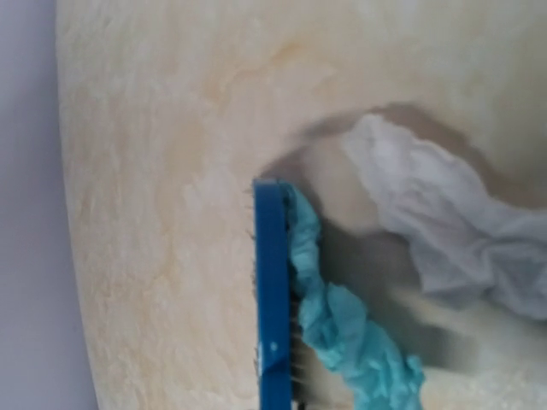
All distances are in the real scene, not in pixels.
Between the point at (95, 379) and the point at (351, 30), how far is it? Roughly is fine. 50 centimeters
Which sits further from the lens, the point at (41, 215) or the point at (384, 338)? the point at (41, 215)
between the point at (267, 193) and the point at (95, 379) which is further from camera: the point at (95, 379)
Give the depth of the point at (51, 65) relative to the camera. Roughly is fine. 50 centimeters
